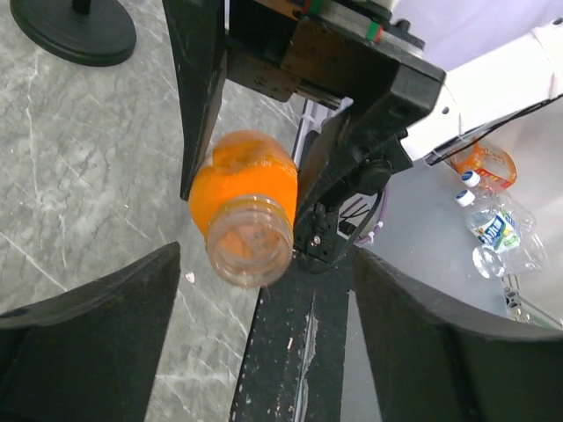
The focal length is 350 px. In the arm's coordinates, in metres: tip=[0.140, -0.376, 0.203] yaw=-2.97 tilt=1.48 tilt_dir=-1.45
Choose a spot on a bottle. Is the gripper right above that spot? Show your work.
Bottle: pixel (243, 193)
Spot straight below the gripper: (266, 254)
Gap right in the picture ≈ -0.013 m
Gap up in the picture ≈ 0.029 m
Picture right, in the arm's axes = (cos(yaw), sin(yaw)) = (cos(-2.97), sin(-2.97)) = (-0.985, -0.171)
Picture up, in the arm's axes = (-sin(yaw), cos(yaw)) = (0.171, -0.985)
Move = gap right · picture right + gap up · picture up = -0.013 · (-0.985, -0.171) + 0.029 · (0.171, -0.985) = (0.018, -0.026) m
Goal = tip + move = (0.140, -0.376) + (0.018, -0.026) = (0.158, -0.402) m
Length of the move = √(0.018² + (-0.026)²) = 0.032 m
Lined up (within 0.02 m)? 0.032 ≥ 0.02, so no
